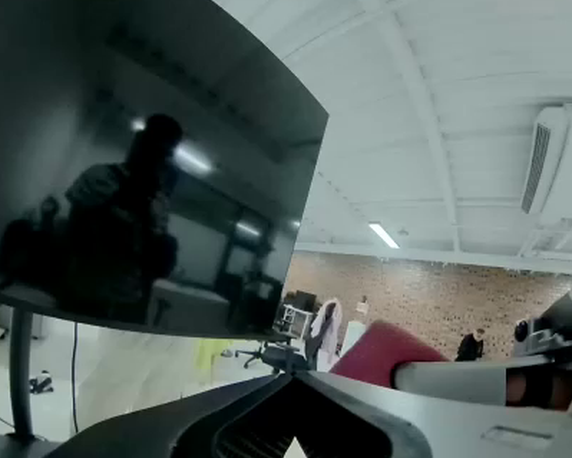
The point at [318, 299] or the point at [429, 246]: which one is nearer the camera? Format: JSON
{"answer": "point at [429, 246]"}

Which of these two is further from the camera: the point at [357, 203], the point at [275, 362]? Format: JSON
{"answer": "point at [357, 203]"}

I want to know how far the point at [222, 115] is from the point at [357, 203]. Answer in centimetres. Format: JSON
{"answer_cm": 344}

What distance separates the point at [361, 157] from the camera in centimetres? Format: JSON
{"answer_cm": 250}

